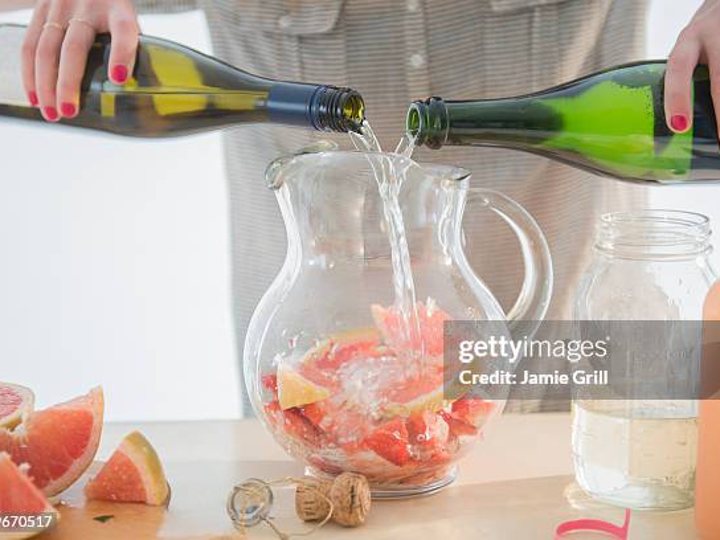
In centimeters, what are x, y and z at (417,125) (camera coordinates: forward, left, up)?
(102, -5, 13)

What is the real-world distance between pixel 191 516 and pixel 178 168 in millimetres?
1512

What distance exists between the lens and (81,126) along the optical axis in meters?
1.18

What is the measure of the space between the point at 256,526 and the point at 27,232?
1681 mm

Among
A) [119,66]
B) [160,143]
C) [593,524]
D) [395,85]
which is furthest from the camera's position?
[160,143]

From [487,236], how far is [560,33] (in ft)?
0.90

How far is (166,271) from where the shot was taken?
244 centimetres

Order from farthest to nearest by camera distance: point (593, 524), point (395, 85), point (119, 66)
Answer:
point (395, 85), point (119, 66), point (593, 524)

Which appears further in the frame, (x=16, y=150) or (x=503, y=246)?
(x=16, y=150)

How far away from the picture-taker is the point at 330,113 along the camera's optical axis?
0.99m

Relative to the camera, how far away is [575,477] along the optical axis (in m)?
1.02

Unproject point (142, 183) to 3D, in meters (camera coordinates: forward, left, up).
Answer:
(2.40, 0.47, 0.19)

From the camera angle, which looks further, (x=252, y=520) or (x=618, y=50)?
(x=618, y=50)

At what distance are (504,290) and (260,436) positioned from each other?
44 centimetres

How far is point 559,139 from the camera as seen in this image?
44.7 inches

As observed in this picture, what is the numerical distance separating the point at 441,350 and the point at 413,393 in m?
0.05

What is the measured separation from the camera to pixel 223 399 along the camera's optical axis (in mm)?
2458

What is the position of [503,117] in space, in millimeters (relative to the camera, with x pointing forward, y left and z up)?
(1075, -138, 147)

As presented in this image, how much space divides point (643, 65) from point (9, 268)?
5.78 ft

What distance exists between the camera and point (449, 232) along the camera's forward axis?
986 mm

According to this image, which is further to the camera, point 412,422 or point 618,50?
point 618,50

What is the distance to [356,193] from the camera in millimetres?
956

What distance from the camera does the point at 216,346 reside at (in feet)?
8.03
